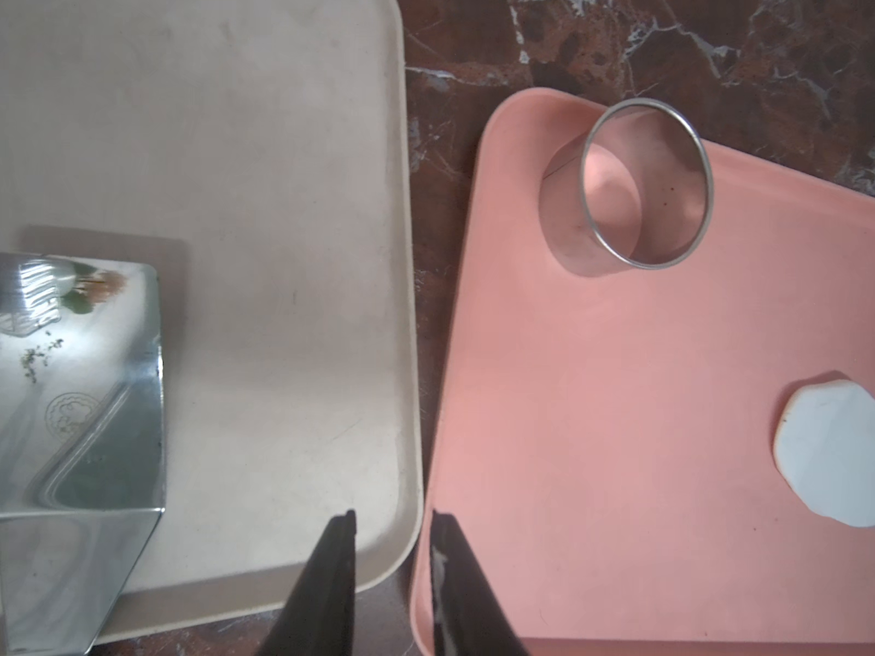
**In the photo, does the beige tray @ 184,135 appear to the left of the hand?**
yes

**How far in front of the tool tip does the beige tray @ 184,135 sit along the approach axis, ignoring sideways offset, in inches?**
4.5

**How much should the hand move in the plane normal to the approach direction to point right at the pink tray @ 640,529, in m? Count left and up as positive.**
[-0.140, -0.100]

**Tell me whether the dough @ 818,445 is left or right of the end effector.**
right

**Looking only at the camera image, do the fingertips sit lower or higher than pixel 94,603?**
higher

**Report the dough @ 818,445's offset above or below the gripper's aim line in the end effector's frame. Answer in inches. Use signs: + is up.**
-2.9

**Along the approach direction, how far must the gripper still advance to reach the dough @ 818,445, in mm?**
107

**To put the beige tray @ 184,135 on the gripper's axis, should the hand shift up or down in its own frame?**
up

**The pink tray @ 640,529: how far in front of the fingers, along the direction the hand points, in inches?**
2.9

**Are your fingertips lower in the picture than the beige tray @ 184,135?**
yes

